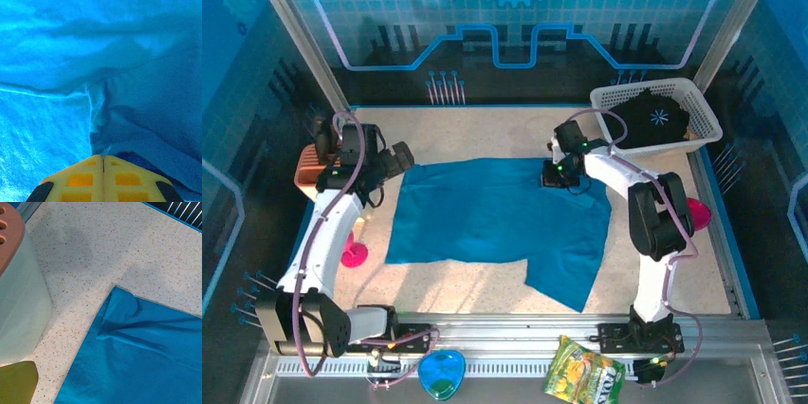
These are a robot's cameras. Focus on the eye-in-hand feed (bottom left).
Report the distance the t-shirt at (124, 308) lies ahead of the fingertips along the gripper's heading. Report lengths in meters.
0.227 m
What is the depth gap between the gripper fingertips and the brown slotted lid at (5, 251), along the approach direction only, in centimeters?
5.3 cm
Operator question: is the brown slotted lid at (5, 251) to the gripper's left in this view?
Yes
